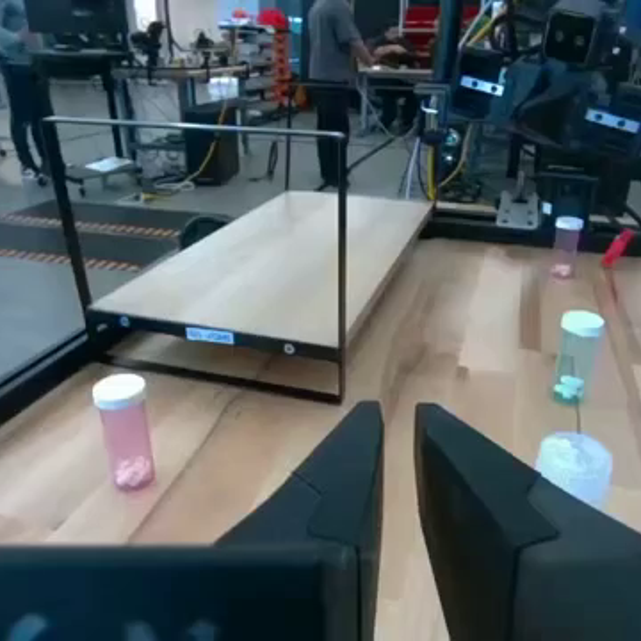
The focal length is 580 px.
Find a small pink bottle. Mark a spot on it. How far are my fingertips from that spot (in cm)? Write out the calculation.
Where the fingertips would meet: pixel (400, 426), depth ≈ 11.0 cm
Small pink bottle: pixel (118, 390), depth ≈ 31.6 cm
Forward = object depth - fingertip depth = 31.6 - 11.0 = 20.6 cm
Right of the fingertips ≈ -13.6 cm
Down from the fingertips ≈ 1.7 cm
Total distance = √(forward² + right² + down²) = √(20.6² + (-13.6)² + 1.7²) = 24.7 cm
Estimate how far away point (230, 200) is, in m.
2.658
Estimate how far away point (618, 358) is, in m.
0.466
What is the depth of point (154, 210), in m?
2.538
